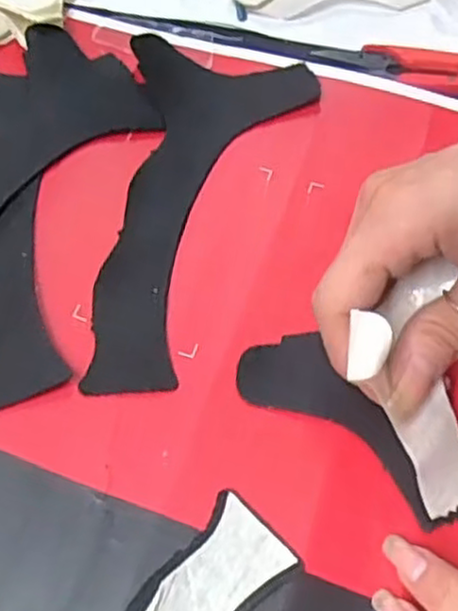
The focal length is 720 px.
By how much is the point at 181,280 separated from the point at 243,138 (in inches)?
3.29

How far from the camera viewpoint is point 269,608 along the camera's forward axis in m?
0.240

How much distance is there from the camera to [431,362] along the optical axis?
0.803ft

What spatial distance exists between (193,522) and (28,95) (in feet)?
0.713

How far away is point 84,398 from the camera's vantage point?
27.3 cm

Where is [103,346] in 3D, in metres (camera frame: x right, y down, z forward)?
(-0.050, 0.016, 0.285)

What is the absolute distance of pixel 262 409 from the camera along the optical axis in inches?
10.76

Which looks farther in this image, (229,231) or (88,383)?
(229,231)

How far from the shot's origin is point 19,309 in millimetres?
288

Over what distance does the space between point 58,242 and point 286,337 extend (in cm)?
10.4

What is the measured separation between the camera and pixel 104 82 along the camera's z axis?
353 millimetres

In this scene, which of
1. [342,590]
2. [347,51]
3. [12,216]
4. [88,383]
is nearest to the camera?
[342,590]

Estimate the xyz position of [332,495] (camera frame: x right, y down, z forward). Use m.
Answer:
(0.037, 0.067, 0.259)

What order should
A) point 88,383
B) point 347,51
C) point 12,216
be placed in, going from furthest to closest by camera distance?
point 347,51, point 12,216, point 88,383

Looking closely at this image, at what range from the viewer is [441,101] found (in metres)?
0.346

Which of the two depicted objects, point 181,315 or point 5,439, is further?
point 181,315

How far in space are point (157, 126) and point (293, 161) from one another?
6.7 cm

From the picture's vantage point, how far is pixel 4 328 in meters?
0.284

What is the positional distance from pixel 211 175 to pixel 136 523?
0.520 feet

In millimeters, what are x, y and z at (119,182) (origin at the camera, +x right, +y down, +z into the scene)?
(-50, -56, 322)

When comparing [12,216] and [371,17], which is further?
[371,17]

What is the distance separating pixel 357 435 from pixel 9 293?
0.484 feet

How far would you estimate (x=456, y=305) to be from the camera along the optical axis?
246mm
